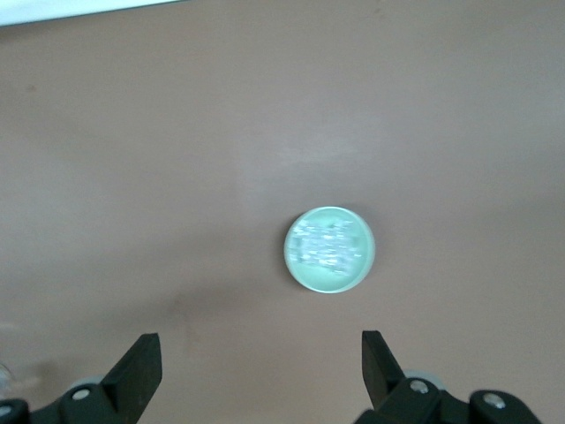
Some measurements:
Let me know whether the bowl exceeds 0.07m in width. True or false?
True
